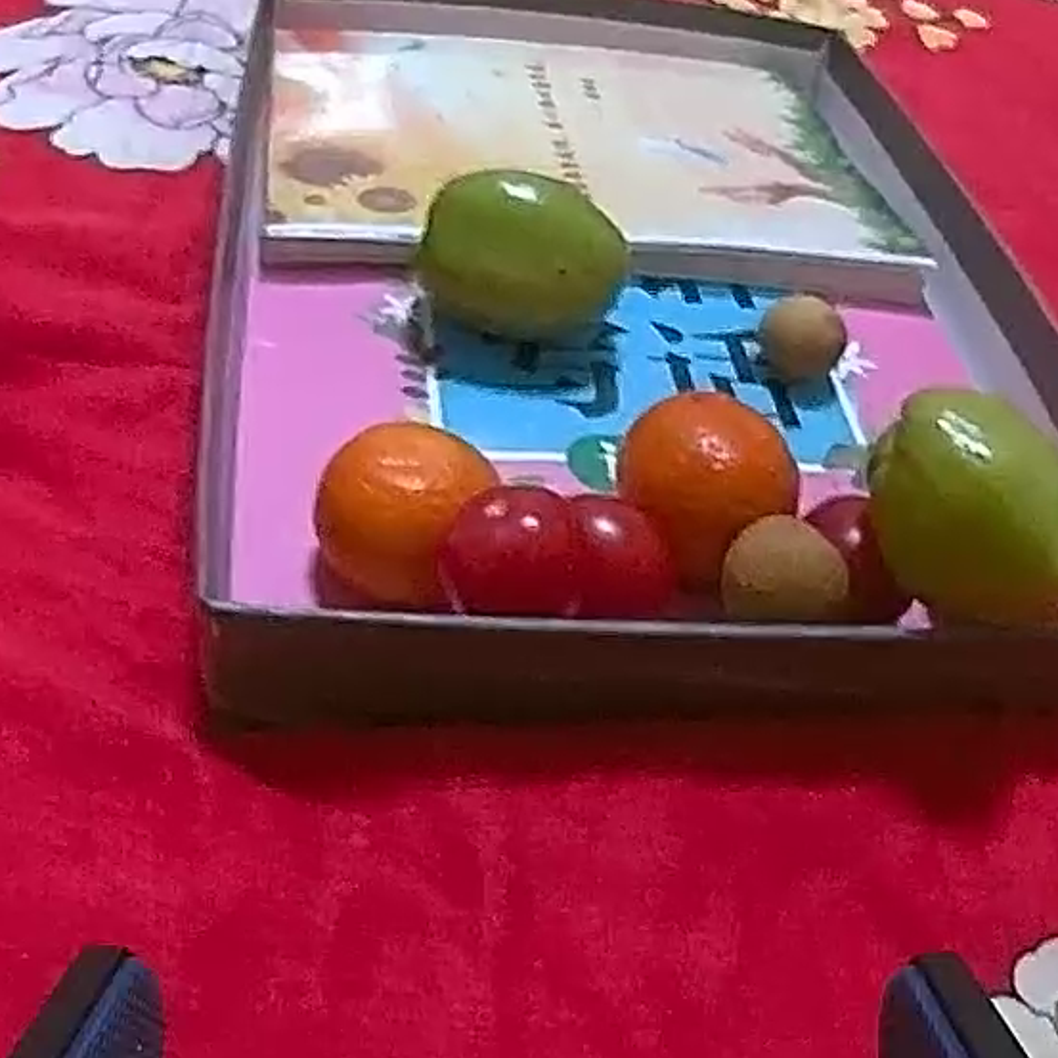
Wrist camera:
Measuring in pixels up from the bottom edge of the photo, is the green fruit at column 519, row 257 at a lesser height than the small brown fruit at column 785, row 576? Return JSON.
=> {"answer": "no"}
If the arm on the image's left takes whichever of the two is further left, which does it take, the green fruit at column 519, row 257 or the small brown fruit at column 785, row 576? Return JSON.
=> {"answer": "the green fruit"}
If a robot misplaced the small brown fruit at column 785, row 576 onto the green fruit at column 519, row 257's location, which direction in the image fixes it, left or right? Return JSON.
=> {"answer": "right"}
